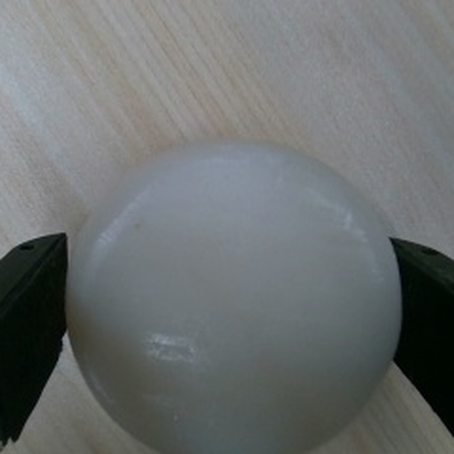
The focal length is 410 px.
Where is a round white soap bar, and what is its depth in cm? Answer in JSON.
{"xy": [233, 279], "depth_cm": 7.1}
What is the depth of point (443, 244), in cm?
10.6
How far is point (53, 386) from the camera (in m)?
0.116
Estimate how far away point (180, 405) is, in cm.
7.4
